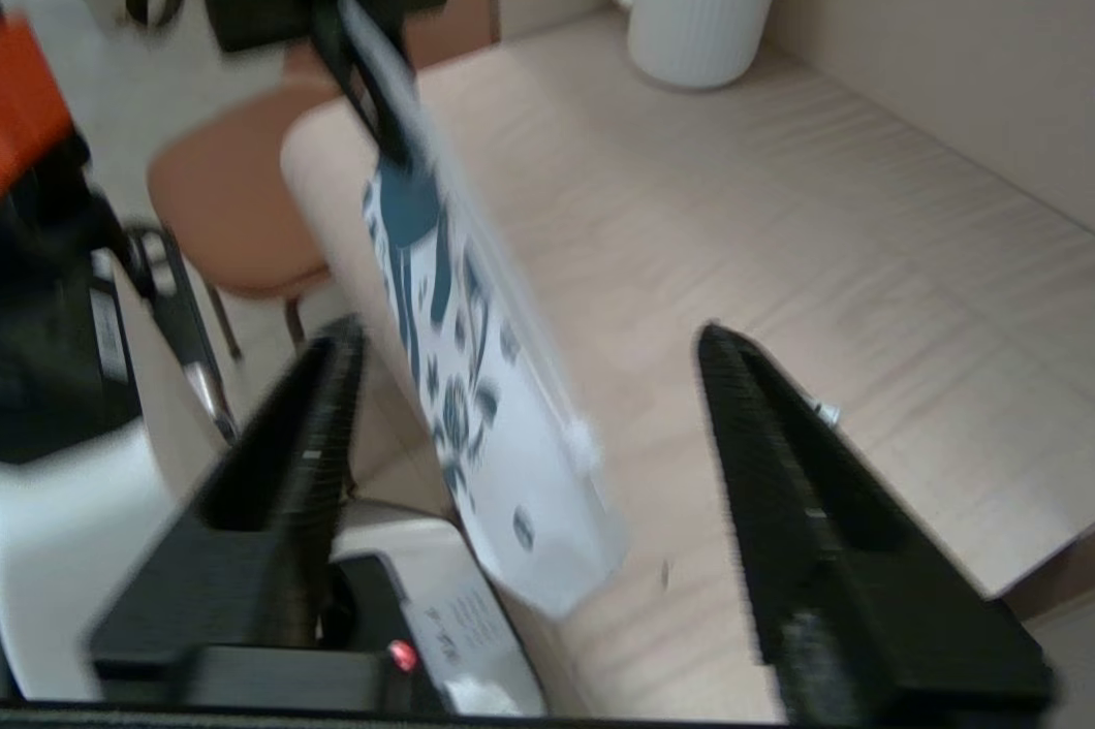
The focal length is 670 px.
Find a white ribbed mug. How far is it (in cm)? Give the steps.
Pixel: (699, 32)
Opposite edges: (626, 37), (761, 37)
Size in pixels = 761 - 626 = 135 px
True size: about 9.0 cm
Distance from the camera = focal length * true size / size in pixels = 670 * 9.0 / 135 = 44.7 cm
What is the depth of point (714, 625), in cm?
25.8
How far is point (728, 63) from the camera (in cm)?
45.7
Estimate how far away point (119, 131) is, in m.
2.067
